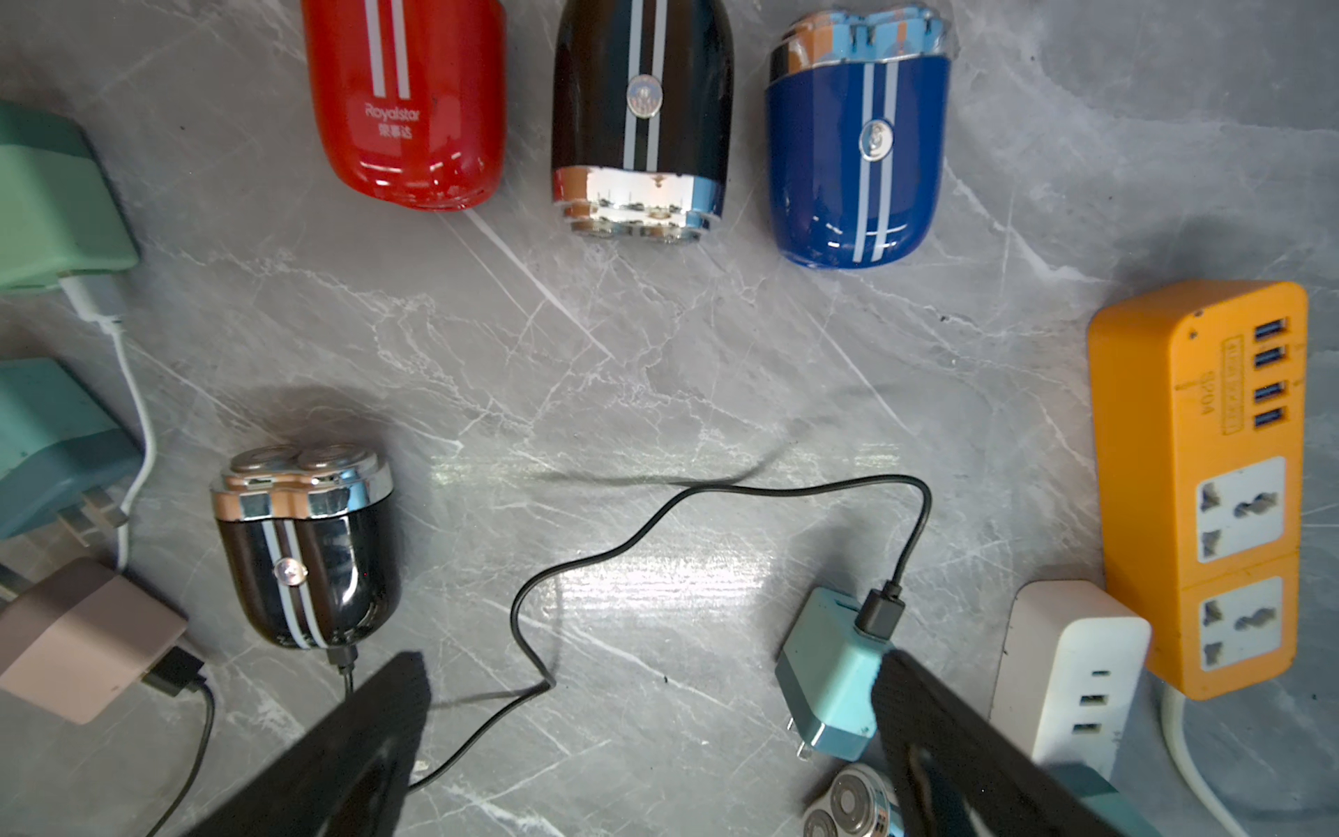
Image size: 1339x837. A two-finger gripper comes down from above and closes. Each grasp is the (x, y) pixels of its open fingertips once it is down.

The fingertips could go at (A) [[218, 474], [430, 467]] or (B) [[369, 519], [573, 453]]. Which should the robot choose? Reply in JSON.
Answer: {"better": "A", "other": "finger_hits_object"}

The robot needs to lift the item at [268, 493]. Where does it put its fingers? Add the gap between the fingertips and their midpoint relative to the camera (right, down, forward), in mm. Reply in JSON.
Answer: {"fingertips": [[236, 447], [425, 596]], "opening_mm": 88, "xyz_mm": [-126, 42, 185]}

